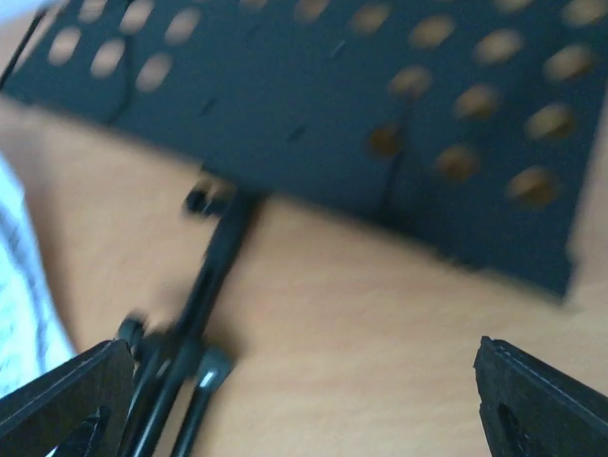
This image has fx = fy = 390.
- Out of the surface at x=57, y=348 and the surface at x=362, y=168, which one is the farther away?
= surface at x=57, y=348
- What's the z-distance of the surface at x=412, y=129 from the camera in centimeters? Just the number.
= 23.7
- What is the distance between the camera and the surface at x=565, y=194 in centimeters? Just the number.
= 21.6
